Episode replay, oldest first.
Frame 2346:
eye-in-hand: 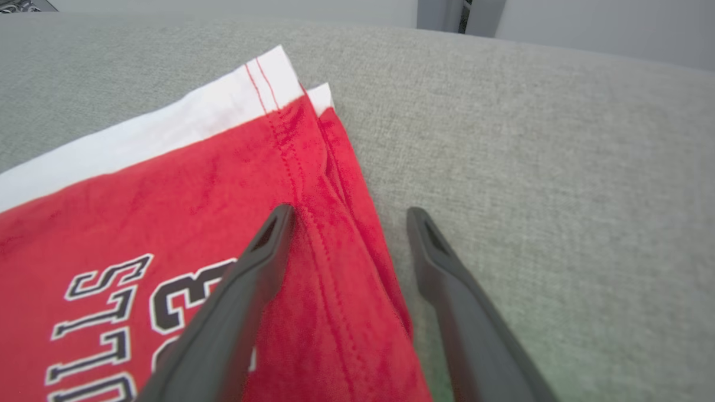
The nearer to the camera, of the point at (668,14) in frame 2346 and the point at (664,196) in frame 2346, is the point at (664,196) in frame 2346.
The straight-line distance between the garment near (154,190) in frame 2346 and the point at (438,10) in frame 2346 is 0.41 m.
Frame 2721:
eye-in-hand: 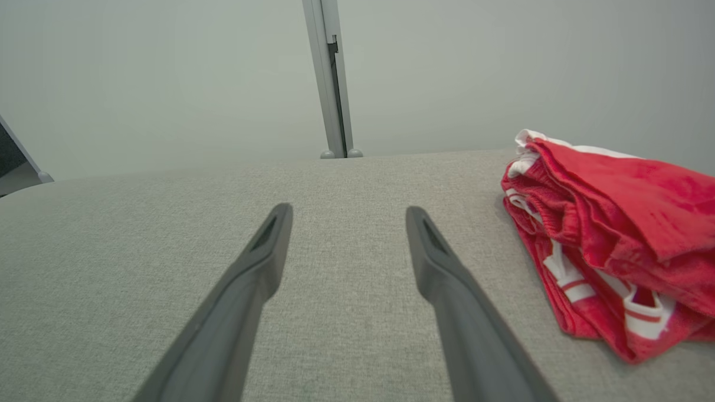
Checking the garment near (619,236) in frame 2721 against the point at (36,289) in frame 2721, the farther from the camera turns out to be the point at (36,289) in frame 2721.
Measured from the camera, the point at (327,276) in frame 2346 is 0.09 m away.
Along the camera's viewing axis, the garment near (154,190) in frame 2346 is 0.11 m out.
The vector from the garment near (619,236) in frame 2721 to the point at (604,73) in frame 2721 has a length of 0.61 m.
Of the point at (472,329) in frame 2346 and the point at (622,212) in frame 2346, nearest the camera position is the point at (472,329) in frame 2346.
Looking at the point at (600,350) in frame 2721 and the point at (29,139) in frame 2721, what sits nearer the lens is the point at (600,350) in frame 2721.
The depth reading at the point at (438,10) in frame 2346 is 0.38 m.
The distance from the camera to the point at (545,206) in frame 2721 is 0.22 m.
